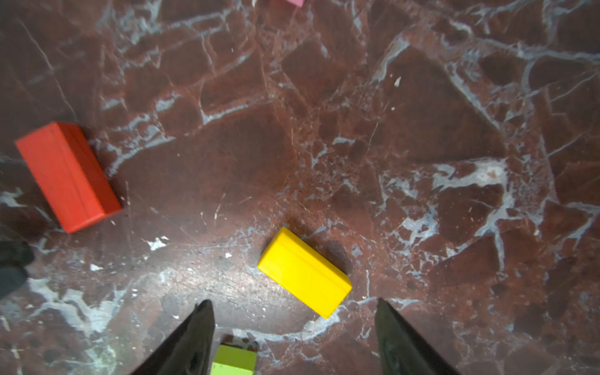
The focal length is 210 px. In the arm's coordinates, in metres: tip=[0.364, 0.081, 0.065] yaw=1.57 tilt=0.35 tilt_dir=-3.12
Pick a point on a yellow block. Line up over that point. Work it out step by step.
Yellow block: pixel (290, 262)
Spot straight below the gripper: (295, 262)
Gap right in the image ~ -0.003 m
Gap up in the image ~ 0.000 m
Image right, in the arm's axes = (cos(yaw), sin(yaw)) = (cos(1.57), sin(1.57)) = (0.001, 1.000)
Image up, in the arm's axes = (-sin(yaw), cos(yaw)) = (-1.000, 0.001)
Move = gap right * image right + gap up * image up = -0.003 * (0.001, 1.000) + 0.000 * (-1.000, 0.001) = (0.000, -0.003) m
Goal = tip + move = (0.364, 0.081) + (0.000, -0.003) = (0.364, 0.078) m
Length of the move = sqrt(0.000**2 + (-0.003)**2) = 0.003 m
Lined up before the move (within 0.02 m)? 0.003 < 0.02, so yes
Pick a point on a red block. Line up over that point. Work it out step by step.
Red block: pixel (55, 150)
Spot straight below the gripper: (295, 262)
Gap right in the image ~ -0.148 m
Gap up in the image ~ 0.068 m
Image right, in the arm's axes = (cos(yaw), sin(yaw)) = (cos(1.57), sin(1.57)) = (0.001, 1.000)
Image up, in the arm's axes = (-sin(yaw), cos(yaw)) = (-1.000, 0.001)
Move = gap right * image right + gap up * image up = -0.148 * (0.001, 1.000) + 0.068 * (-1.000, 0.001) = (-0.068, -0.148) m
Goal = tip + move = (0.364, 0.081) + (-0.068, -0.148) = (0.296, -0.067) m
Length of the move = sqrt((-0.068)**2 + (-0.148)**2) = 0.163 m
Lined up before the move (within 0.02 m)? 0.163 >= 0.02, so no
